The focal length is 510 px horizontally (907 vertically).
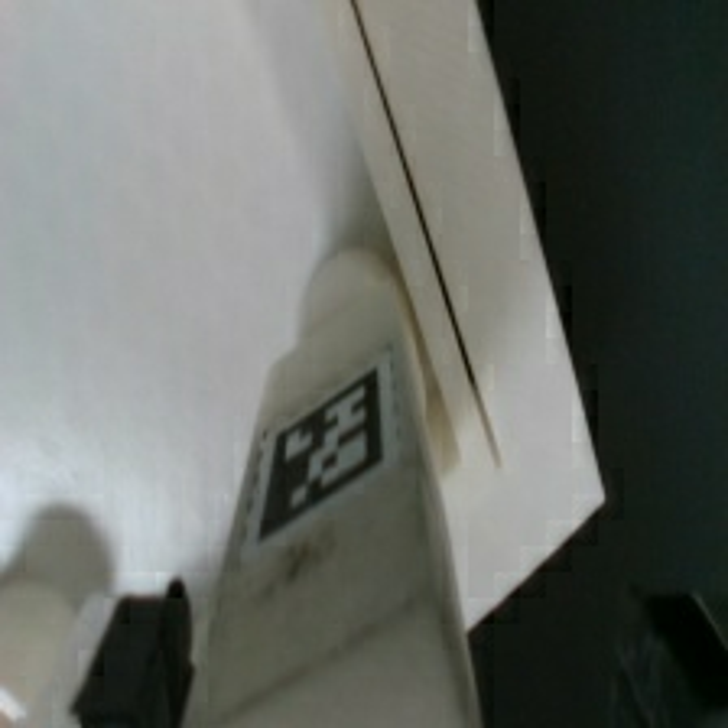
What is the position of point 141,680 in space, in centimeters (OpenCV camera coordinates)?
(-3.0, 2.4, 6.8)

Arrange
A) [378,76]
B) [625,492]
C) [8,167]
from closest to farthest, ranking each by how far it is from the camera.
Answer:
[378,76] → [8,167] → [625,492]

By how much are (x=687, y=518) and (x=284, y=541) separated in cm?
14.6

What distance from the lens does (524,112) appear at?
0.443ft

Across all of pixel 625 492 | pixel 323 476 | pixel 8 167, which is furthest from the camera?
pixel 625 492

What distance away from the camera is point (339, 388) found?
3.69 inches

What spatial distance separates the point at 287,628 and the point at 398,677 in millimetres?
14

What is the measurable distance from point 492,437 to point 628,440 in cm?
5.8

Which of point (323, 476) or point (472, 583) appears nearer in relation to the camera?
point (323, 476)

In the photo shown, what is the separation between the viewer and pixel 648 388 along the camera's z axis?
15.4 cm

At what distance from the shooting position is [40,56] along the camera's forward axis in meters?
0.12

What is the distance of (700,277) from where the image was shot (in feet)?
0.48

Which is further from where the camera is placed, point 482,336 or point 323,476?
point 482,336

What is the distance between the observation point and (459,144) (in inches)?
4.31

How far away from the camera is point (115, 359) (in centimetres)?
14.0

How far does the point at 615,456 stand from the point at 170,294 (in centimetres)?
13.3

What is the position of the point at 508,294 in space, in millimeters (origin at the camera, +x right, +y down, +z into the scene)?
(32, -8, 118)

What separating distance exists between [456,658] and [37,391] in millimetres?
131

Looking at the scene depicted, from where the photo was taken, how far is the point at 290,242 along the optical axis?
5.37 inches

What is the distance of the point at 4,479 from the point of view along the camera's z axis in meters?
0.14

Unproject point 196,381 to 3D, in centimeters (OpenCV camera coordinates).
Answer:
(-4.8, 0.4, 14.3)

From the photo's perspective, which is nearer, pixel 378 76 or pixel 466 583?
pixel 378 76

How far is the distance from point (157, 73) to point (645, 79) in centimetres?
12.5
